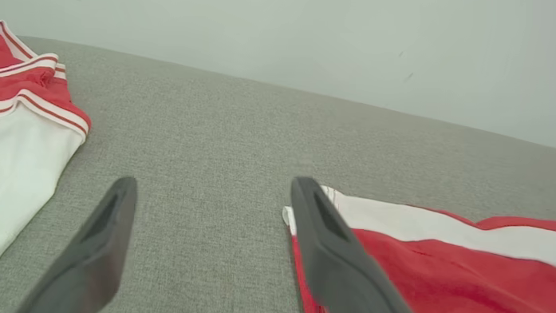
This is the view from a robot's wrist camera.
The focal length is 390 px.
Operator: Find the distance between the spot at (443,127) and the camera. (Unit: cm)
Robot: 52
Operator: Measured from the camera, is the spot at (1,245) farther than the spot at (400,184)? Write 1 for yes and 0 for no.
Robot: 0
Operator: How far apart are the spot at (1,245) and the spot at (427,116) in real space, point to point in cm?
Robot: 69
Operator: What's nearer the camera in this picture, the spot at (51,93) or the spot at (537,121)?
Robot: spot at (51,93)
Operator: Looking at this photo, what's the depth of the spot at (330,144) in cm?
Robot: 38
Operator: I want to know how far the spot at (427,116) is from the camera. (Unit: cm)
Robot: 74
Operator: Now find how far the spot at (443,127) is from the spot at (537,121). (Unit: cm)
Robot: 36
